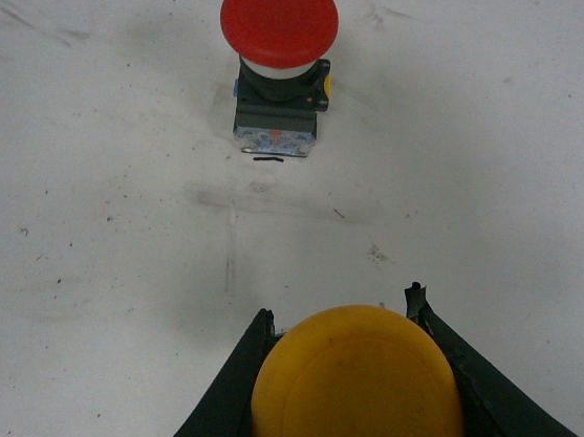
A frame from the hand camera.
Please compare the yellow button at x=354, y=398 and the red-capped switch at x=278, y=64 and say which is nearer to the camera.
yellow button
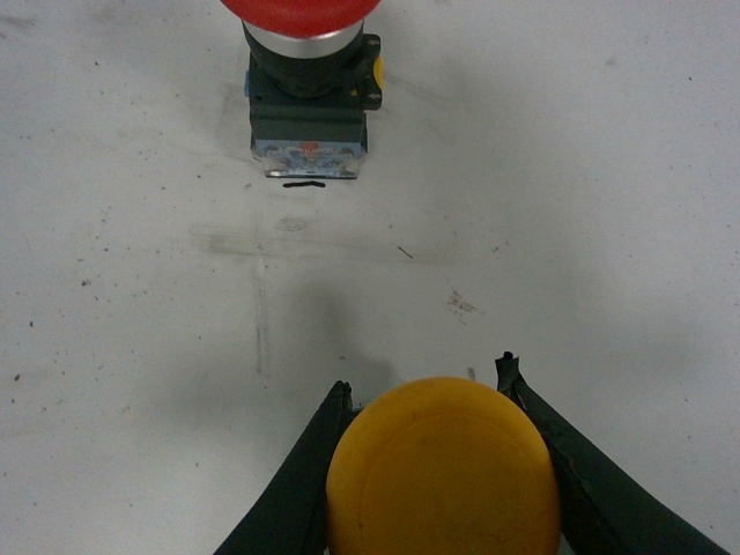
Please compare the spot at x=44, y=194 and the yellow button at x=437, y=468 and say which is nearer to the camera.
yellow button at x=437, y=468
